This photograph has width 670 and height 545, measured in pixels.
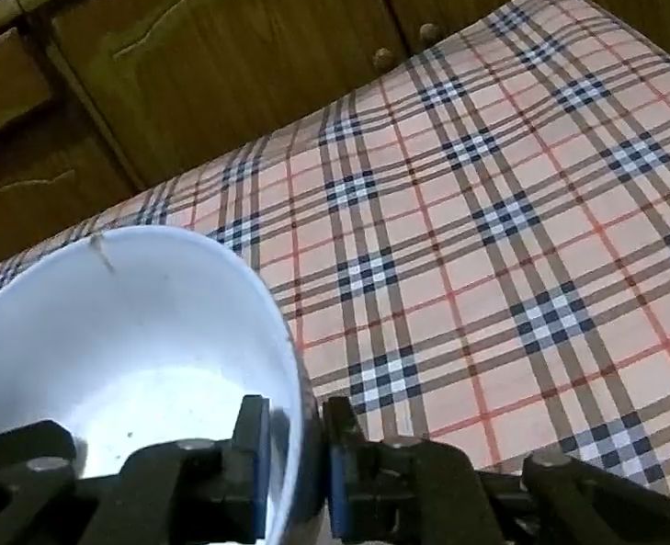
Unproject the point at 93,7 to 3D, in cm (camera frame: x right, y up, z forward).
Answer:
(-27.6, 30.6, 71.4)

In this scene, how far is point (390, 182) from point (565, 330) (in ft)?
0.730

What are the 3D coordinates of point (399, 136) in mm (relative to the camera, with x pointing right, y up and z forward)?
(56, 117, 583)

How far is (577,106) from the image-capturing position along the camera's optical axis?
0.497 metres

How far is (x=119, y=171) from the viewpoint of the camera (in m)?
0.855

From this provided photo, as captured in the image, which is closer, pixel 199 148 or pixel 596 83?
pixel 596 83

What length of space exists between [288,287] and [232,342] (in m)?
0.327

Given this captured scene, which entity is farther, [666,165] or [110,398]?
[666,165]

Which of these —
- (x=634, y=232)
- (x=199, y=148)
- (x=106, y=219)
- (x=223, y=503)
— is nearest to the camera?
(x=223, y=503)

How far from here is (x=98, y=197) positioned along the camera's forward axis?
0.873 m

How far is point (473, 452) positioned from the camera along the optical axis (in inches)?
12.90

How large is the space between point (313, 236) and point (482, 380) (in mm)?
207

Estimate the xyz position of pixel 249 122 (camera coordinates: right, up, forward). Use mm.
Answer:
(-102, 181, 809)

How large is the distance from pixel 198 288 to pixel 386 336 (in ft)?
0.865

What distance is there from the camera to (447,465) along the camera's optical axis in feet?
0.304

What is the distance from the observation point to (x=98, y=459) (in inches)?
7.00

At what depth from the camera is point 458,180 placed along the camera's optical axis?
50.7cm

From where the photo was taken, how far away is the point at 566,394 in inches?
12.96

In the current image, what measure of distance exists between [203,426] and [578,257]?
0.290 m

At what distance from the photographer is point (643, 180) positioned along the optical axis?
0.411 meters

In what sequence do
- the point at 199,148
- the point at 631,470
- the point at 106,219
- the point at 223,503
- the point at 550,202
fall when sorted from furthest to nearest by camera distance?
the point at 199,148
the point at 106,219
the point at 550,202
the point at 631,470
the point at 223,503

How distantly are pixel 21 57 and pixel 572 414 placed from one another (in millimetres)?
714

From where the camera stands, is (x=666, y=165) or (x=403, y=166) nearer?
(x=666, y=165)
